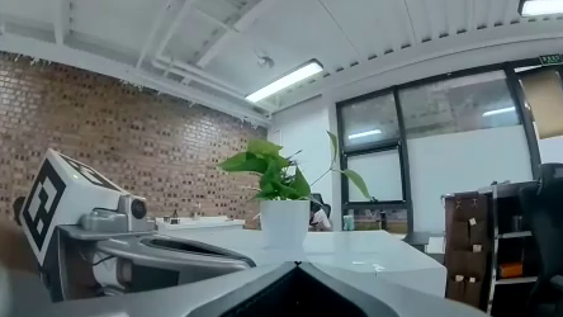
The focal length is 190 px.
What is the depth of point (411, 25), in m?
1.637
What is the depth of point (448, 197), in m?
1.086
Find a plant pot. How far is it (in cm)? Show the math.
Pixel: (283, 219)
Opposite edges: (261, 225), (307, 225)
Size in pixels = 307 - 261 = 46 px
Real size ≈ 7.8 cm
Depth = focal length × real size / size in pixels = 190 × 7.8 / 46 = 32.2 cm
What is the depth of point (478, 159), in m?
1.787
